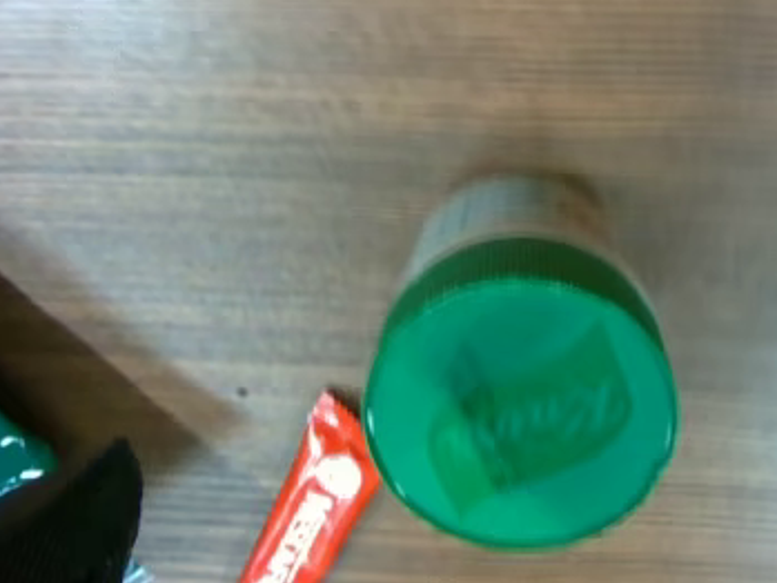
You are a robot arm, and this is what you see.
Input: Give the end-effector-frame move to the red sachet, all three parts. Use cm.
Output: left: 5.3 cm, down: 11.2 cm, forward: 11.2 cm
